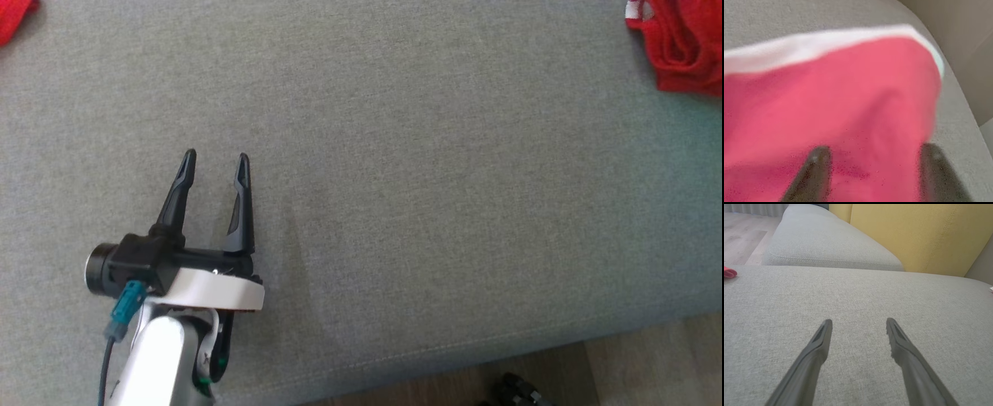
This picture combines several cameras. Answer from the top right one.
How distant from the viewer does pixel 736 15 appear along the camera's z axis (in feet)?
0.872

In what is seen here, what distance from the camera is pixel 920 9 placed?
17.20 inches

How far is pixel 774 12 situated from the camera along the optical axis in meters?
0.284

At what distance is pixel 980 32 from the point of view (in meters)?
0.361

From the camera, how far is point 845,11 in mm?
327

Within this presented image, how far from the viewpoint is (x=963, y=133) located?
0.952 ft
